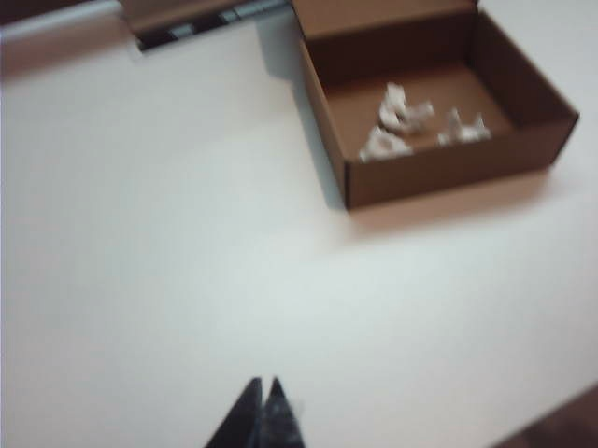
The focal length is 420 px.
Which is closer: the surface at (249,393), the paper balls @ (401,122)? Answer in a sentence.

Between the surface at (249,393) and the paper balls @ (401,122), the one closer to the camera is the surface at (249,393).

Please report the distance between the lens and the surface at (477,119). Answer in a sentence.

Looking through the camera, the surface at (477,119) is about 16.2 inches away.

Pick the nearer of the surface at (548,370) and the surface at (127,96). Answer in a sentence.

Checking the surface at (548,370) against the surface at (127,96), the one with less depth is the surface at (548,370).

